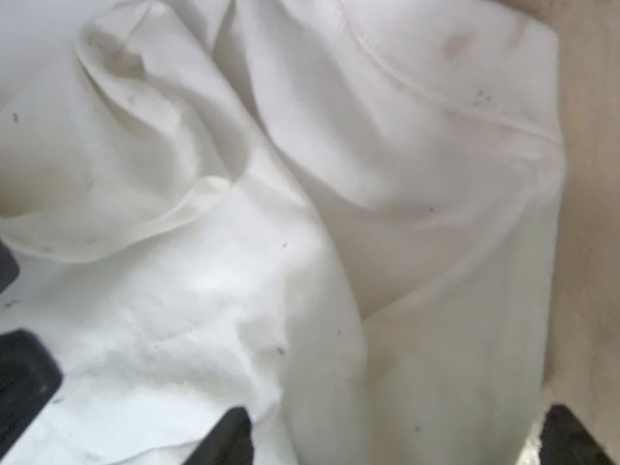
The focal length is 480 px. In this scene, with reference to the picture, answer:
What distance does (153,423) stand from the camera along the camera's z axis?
0.152 metres

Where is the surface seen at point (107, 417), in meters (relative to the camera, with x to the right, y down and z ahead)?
(-0.056, 0.049, 0.159)

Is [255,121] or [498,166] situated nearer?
[498,166]

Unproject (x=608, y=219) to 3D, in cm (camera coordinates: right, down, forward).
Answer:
(6.9, -0.2, 10.1)

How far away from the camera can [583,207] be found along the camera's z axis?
104mm

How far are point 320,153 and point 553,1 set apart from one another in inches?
2.60

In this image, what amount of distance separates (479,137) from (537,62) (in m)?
0.019

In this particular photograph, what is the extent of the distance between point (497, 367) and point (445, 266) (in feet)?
0.081

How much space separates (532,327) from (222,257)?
0.081m

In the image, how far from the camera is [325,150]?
0.393 ft

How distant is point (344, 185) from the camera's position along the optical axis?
4.65 inches

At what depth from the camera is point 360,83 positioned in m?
0.117

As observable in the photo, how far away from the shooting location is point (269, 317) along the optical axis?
0.430 ft

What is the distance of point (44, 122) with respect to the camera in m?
0.145

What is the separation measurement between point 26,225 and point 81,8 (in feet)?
0.223

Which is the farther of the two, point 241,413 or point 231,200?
point 231,200

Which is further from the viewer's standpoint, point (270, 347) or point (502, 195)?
point (270, 347)

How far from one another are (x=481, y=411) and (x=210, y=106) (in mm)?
97

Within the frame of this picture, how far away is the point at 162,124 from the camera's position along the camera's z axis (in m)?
0.131

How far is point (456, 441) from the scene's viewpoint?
4.15 inches

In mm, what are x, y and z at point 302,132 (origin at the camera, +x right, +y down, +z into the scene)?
(-1, -24, 122)
